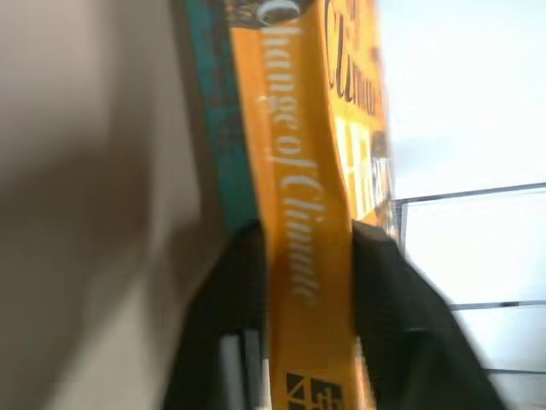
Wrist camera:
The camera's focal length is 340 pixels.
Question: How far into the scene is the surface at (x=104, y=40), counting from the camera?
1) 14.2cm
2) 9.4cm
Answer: 2)

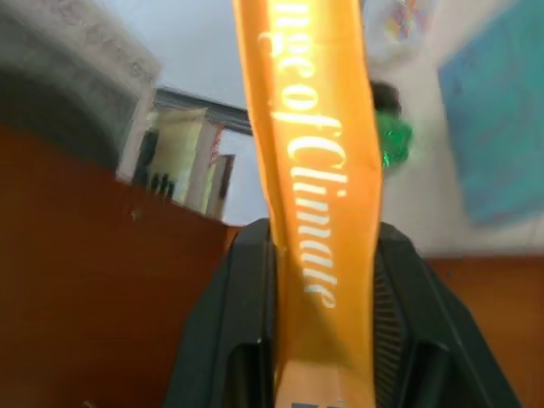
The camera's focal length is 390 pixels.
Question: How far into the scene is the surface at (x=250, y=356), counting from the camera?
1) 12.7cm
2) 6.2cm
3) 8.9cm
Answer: 2)

